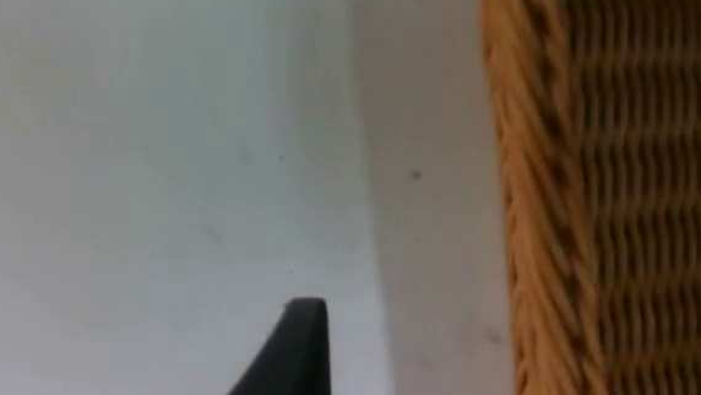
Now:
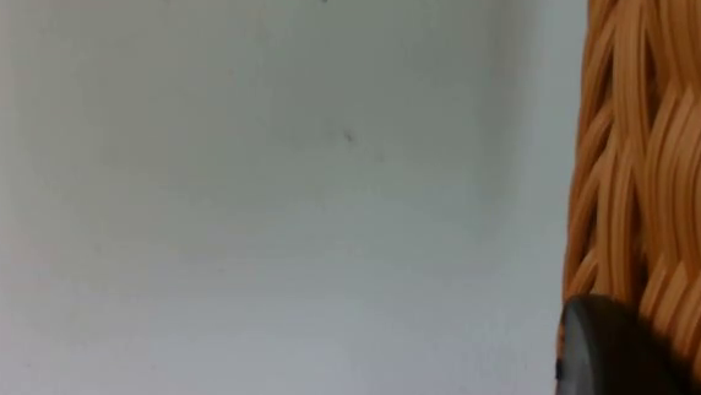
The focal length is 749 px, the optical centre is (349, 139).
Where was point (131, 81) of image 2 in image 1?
[204, 351]
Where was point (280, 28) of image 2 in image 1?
[374, 223]
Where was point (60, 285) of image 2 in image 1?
out of view
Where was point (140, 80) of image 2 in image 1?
[215, 346]
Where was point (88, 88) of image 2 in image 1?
[153, 378]
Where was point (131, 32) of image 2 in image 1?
[190, 289]
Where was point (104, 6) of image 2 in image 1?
[150, 268]
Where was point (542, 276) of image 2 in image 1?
out of view
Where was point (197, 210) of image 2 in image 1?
out of view
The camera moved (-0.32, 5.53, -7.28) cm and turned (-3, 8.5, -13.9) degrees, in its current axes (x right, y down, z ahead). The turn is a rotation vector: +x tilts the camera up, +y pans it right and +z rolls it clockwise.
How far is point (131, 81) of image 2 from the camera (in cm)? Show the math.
Same point in image 1: (204, 351)
Lens distortion: small
Without the rotation = (204, 351) rotated by (3, -8.5, 13.9) degrees = (44, 262)
Disparity in y = 262 - 81 = 181 px
Pixels from centre = 262 - 139 = 123 px
Depth = (focal length * move down - pixels from centre * move ahead) / disparity = (749 * 5.53 - 123 * (-7.28)) / 181 = (4141.97 - (-895.44)) / 181 = 5037.41 / 181 = 27.8 cm
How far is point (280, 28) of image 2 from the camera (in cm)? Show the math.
Same point in image 1: (374, 223)
Lens distortion: small
Without the rotation = (374, 223) rotated by (3, -8.5, 13.9) degrees = (247, 174)
Disparity in y = 174 - 28 = 146 px
Pixels from centre = 174 - 139 = 35 px
Depth = (focal length * move down - pixels from centre * move ahead) / disparity = (749 * 5.53 - 35 * (-7.28)) / 146 = (4141.97 - (-254.8)) / 146 = 4396.77 / 146 = 30.1 cm
